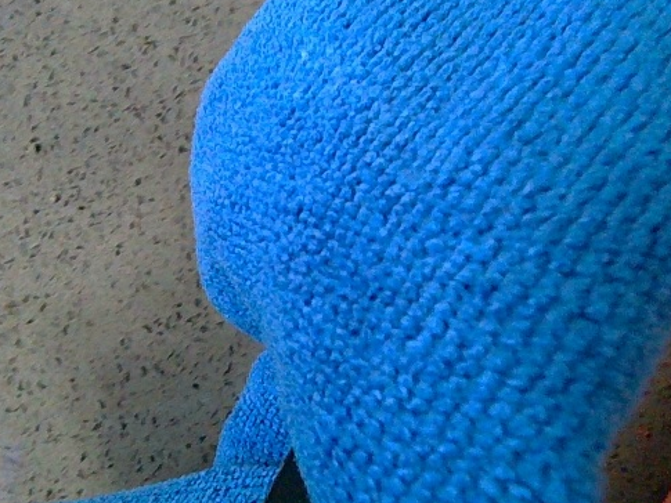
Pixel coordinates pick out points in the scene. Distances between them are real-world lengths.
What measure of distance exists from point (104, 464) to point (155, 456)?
0.01m

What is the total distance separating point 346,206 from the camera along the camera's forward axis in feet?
0.21

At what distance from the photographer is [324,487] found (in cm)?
6.4

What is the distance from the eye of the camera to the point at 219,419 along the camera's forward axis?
16.8cm

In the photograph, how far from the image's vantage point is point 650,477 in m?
0.18

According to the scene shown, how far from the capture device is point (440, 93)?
0.218 ft

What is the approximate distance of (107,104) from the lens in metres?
0.18

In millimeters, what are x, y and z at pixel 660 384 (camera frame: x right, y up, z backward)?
(108, -45, -187)

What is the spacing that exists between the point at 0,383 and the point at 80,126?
0.275ft

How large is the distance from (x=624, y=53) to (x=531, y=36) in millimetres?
10

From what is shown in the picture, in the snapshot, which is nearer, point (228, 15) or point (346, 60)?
point (346, 60)

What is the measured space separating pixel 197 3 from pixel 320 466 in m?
0.17

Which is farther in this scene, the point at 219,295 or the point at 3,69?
the point at 3,69

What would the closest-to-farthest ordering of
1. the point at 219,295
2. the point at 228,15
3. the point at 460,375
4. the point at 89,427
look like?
the point at 460,375, the point at 219,295, the point at 89,427, the point at 228,15

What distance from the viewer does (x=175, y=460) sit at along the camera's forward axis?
0.17m

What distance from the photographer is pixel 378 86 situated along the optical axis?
6.9 centimetres

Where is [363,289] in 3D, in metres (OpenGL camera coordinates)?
(0.003, -0.004, -0.062)

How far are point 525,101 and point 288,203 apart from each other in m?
0.03

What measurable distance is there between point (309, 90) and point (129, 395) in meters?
0.13

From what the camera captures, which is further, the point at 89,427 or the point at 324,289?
the point at 89,427

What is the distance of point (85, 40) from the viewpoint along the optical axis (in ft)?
0.58

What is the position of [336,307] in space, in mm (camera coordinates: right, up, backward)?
(0, -6, -63)

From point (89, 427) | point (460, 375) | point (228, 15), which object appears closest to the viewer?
point (460, 375)
